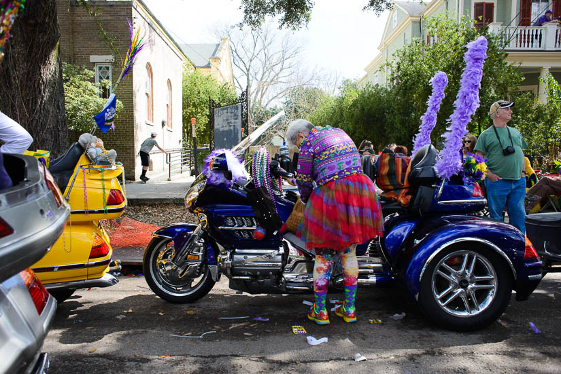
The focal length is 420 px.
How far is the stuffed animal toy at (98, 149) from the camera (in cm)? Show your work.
Endpoints: (79, 136), (114, 163)
Physical span ≈ 40.9 cm
Span in the image = √((114 − 79)² + (163 − 136)²) = 44 px
Depth = focal length × physical span / span in the image = 420 × 40.9 / 44 = 390.4 cm
